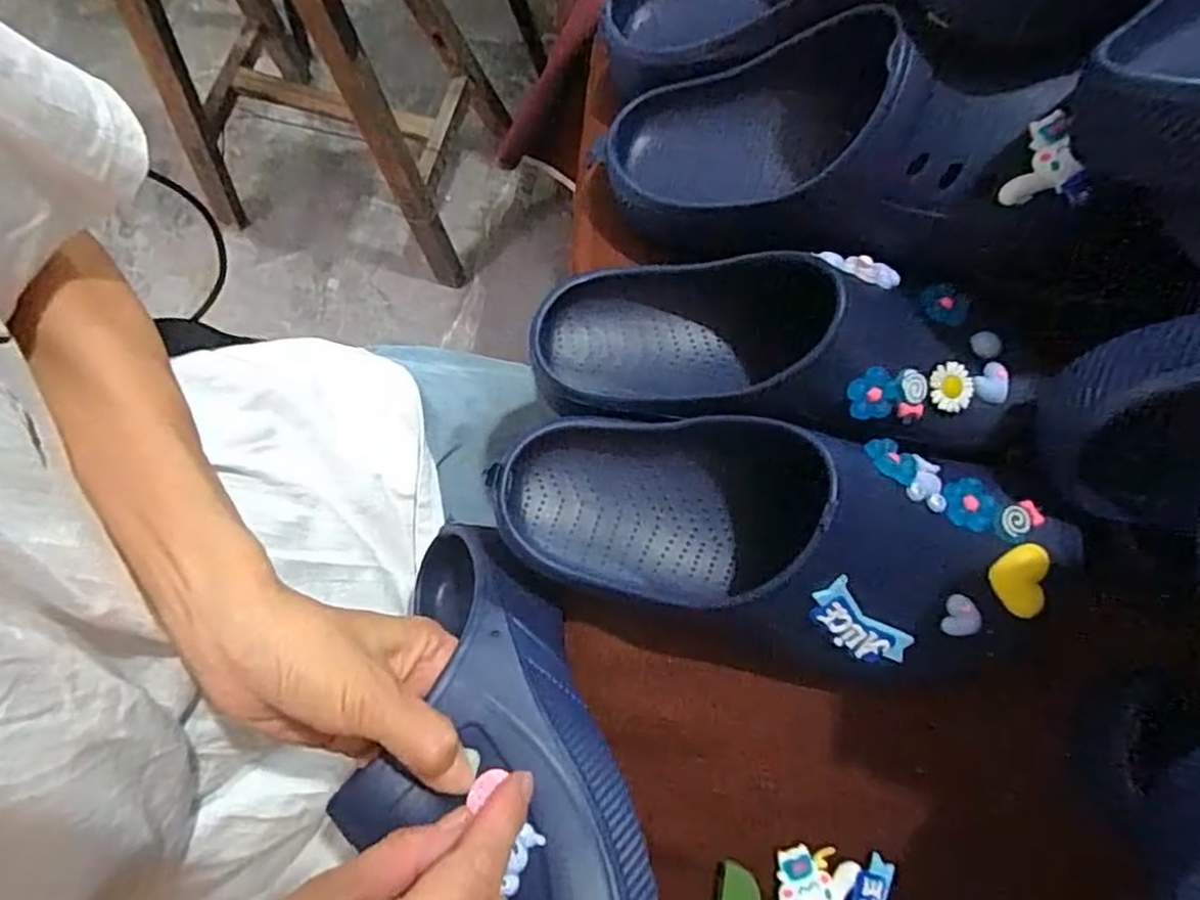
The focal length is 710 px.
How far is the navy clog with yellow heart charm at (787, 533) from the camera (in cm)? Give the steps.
Edges: (509, 454), (1038, 616)
True size ≈ 25.2 cm
Size in the image = sqrt((1038 - 509)^2 + (616 - 454)^2) = 553 px
Depth = focal length * true size / size in the image = 710 * 25.2 / 553 = 32.4 cm
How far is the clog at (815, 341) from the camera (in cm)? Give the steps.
Edges: (533, 322), (1040, 378)
True size ≈ 25.0 cm
Size in the image = sqrt((1040 - 533)^2 + (378 - 322)^2) = 510 px
Depth = focal length * true size / size in the image = 710 * 25.0 / 510 = 34.8 cm
